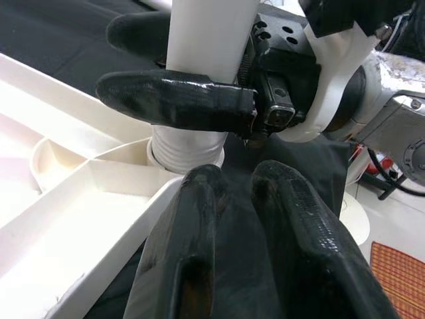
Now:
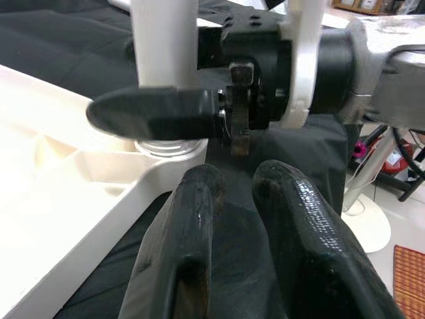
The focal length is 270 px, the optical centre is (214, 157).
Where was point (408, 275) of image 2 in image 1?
[382, 270]
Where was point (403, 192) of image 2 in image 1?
[383, 191]
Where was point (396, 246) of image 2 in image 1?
[373, 242]
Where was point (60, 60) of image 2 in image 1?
[57, 51]
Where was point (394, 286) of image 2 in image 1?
hidden
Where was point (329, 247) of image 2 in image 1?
on the gripper
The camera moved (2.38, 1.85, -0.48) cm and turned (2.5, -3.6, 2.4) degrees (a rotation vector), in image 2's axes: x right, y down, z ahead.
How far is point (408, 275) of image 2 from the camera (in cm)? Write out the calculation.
In image 1: (382, 270)
Lens distortion: small
With the camera's turn undone = (382, 270) rotated by (-2.5, 3.6, -2.4) degrees = (415, 281)
Shift in x = 415 - 408 = 7 px, too small to triangulate
Depth by eye ≈ 87.0 cm
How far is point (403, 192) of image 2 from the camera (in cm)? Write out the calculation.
In image 1: (383, 191)
Lens distortion: small
With the camera's turn undone = (383, 191) rotated by (-2.5, 3.6, -2.4) degrees = (410, 197)
Shift in x = 410 - 403 = 7 px, too small to triangulate
Depth by eye ≈ 106.8 cm
